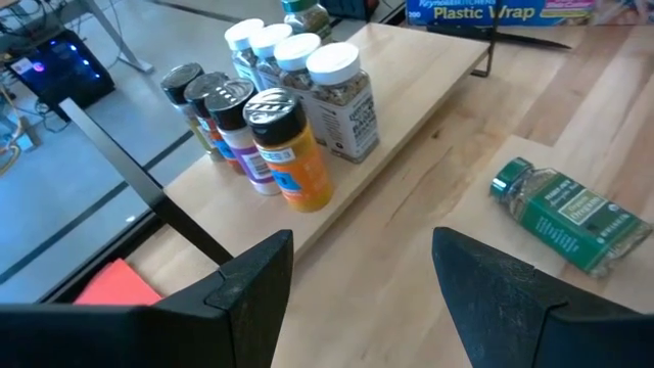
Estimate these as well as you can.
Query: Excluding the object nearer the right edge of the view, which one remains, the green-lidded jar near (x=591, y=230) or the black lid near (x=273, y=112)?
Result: The black lid.
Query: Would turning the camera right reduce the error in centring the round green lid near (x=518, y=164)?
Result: Yes.
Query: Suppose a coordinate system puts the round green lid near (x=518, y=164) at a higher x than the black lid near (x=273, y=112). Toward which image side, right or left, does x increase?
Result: Right.
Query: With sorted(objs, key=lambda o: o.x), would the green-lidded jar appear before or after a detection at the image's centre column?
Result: After.
